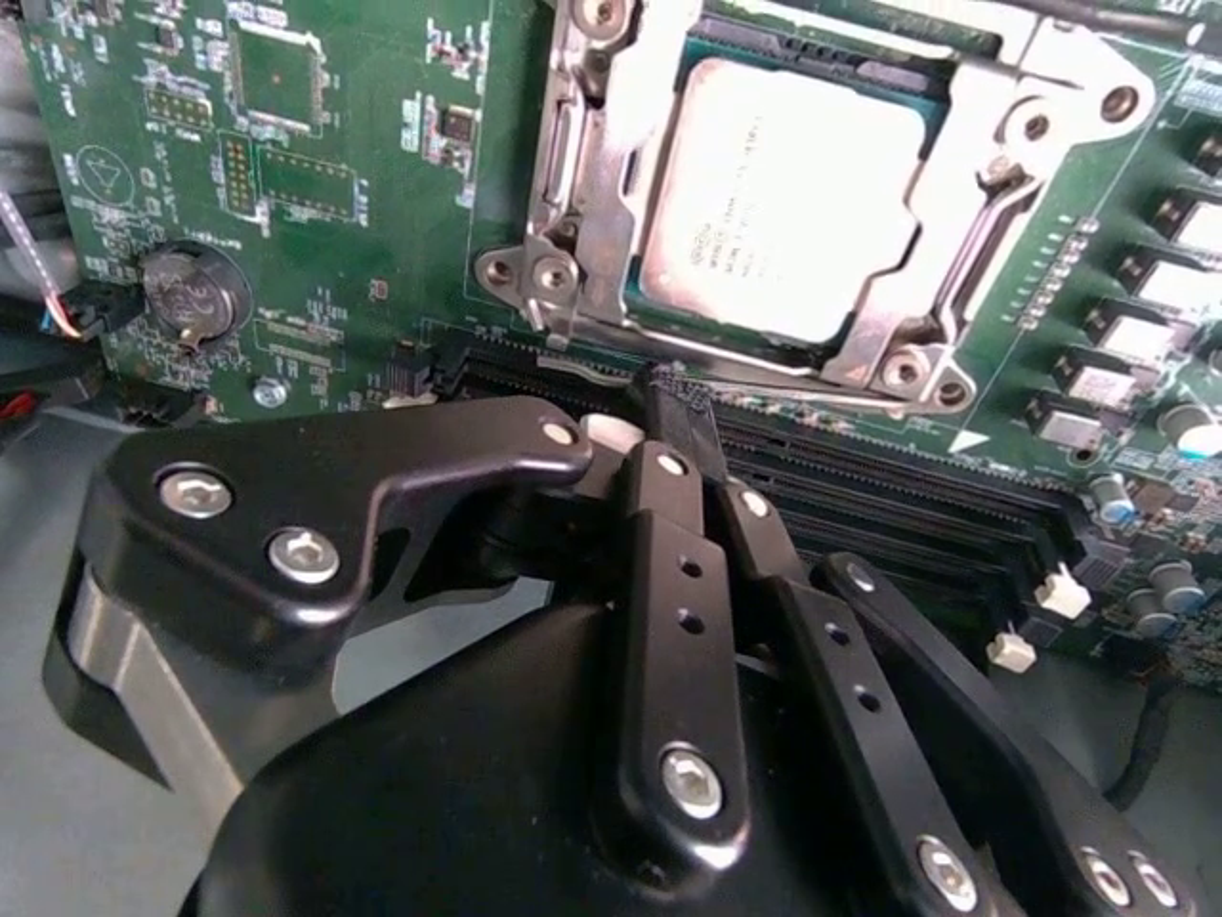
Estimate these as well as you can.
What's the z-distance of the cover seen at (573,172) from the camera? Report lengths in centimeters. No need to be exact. 13 centimeters
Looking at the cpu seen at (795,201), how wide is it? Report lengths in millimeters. 43 millimeters
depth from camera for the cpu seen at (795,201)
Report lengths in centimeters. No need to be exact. 13 centimeters
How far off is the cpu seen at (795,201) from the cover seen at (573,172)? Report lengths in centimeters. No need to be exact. 4 centimeters
